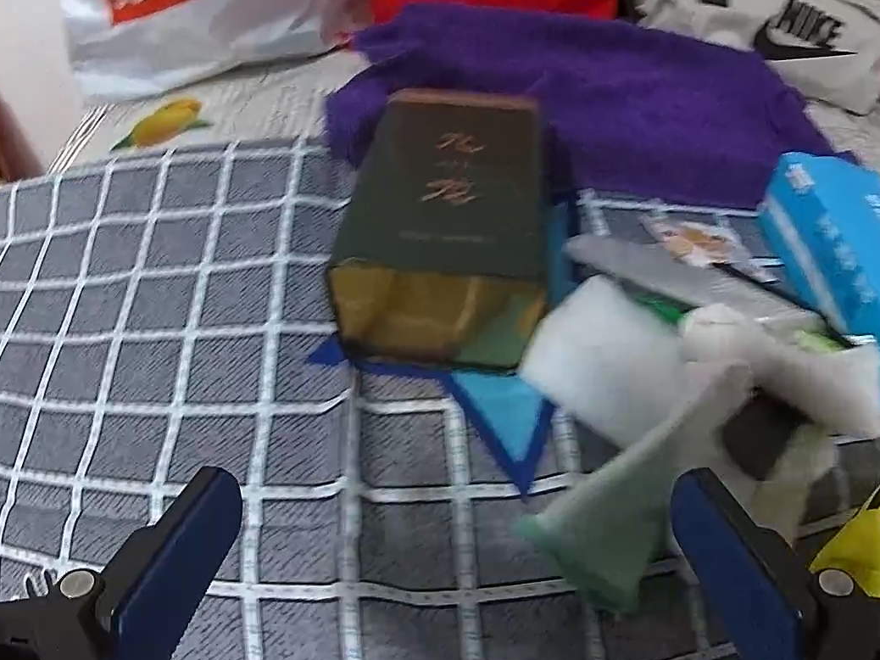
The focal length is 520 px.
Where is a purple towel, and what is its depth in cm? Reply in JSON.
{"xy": [647, 111], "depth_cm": 34.5}
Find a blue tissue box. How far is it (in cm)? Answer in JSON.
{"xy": [854, 253], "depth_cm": 20.0}
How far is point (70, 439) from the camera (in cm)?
18.5
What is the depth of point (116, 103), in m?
0.363
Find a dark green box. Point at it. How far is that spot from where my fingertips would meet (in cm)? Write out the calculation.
Where the fingertips would meet: at (456, 460), depth ≈ 13.1 cm
Dark green box: at (435, 272), depth ≈ 17.2 cm
Ahead = object depth - fingertip depth = 17.2 - 13.1 = 4.1 cm
Right of the fingertips ≈ -0.7 cm
Down from the fingertips ≈ -5.2 cm
Straight-line distance = √(ahead² + right² + down²) = √(4.1² + (-0.7)² + (-5.2)²) = 6.7 cm
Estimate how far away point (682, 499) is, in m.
0.102
